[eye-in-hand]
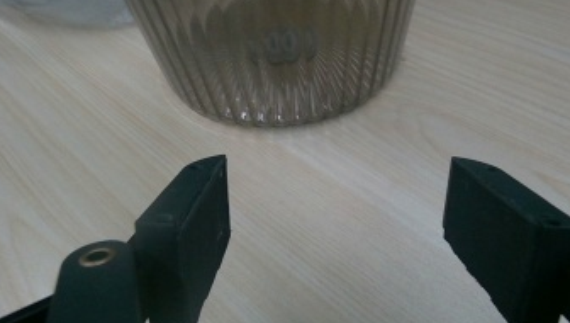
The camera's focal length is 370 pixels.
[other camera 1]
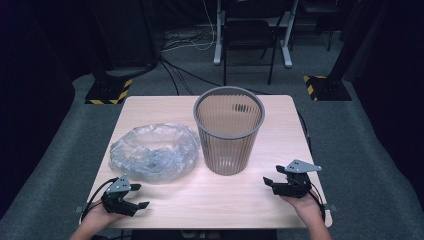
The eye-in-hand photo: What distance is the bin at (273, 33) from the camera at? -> 7.0 in
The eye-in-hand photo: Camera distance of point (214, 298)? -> 6.5 in
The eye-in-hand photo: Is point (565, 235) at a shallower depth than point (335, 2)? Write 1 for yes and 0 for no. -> 1
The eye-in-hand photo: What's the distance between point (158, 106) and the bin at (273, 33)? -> 4.1 in
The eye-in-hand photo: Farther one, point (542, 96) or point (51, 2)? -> Point (51, 2)
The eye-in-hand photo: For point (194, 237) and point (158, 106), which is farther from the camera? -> Point (158, 106)
